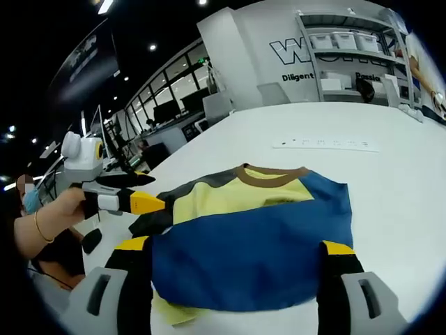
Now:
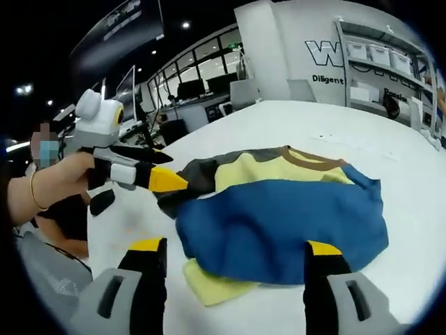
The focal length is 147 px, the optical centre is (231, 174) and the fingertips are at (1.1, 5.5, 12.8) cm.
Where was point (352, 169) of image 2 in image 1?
[315, 177]
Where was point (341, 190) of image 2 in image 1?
[288, 213]
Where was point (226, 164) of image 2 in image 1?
[182, 197]
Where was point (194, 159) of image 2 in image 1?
[161, 192]
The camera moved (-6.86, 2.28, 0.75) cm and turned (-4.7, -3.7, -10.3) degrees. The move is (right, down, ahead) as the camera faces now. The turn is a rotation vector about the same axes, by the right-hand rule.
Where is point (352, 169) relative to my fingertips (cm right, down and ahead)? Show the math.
In image 1: (315, 177)
Lens distortion: too large to triangulate
Depth ≈ 20.3 cm
Right of the camera ≈ 22.5 cm
Down from the camera ≈ -0.9 cm
Offset = (right, down, depth) - fingertips = (22.5, -0.9, 20.3) - (1.1, 5.5, 12.8) = (21.4, -6.4, 7.5) cm
Between the fingers? no
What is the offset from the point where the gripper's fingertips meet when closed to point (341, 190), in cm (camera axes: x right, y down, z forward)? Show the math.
In image 1: (288, 213)
Lens distortion: too large to triangulate
Depth ≈ 14.2 cm
Right of the camera ≈ 13.5 cm
Down from the camera ≈ 1.9 cm
Offset = (right, down, depth) - fingertips = (13.5, 1.9, 14.2) - (1.1, 5.5, 12.8) = (12.4, -3.6, 1.4) cm
Between the fingers? no
